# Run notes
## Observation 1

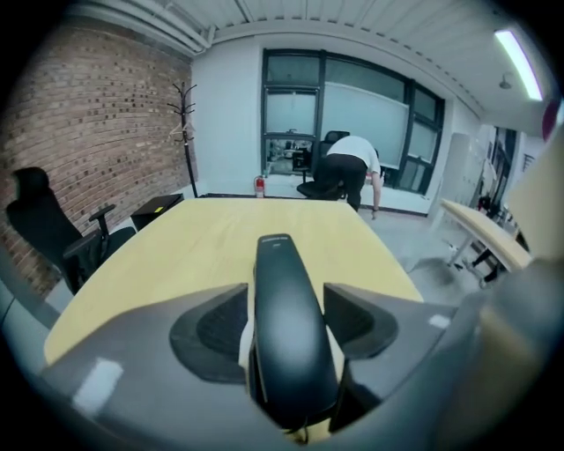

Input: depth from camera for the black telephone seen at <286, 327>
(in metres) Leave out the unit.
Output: 0.07
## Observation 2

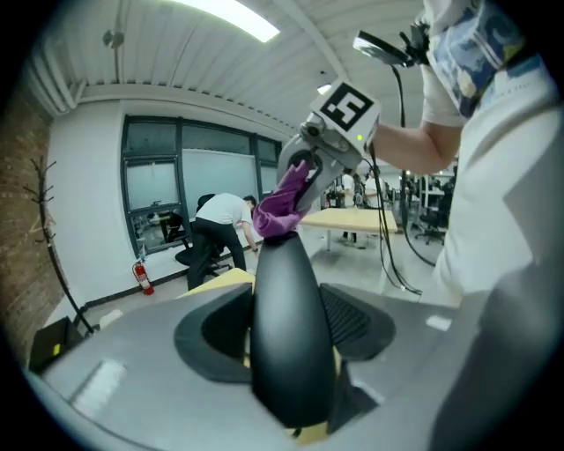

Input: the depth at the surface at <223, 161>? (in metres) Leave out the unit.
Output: 2.40
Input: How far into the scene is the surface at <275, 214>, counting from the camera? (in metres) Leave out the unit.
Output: 0.19
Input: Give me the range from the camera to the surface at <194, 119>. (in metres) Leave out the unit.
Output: 1.81
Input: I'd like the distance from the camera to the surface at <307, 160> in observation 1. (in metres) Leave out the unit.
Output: 2.21
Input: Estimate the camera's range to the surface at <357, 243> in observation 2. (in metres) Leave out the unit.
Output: 2.54
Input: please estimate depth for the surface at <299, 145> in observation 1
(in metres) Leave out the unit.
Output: 2.11
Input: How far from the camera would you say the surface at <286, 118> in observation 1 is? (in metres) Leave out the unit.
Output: 1.88
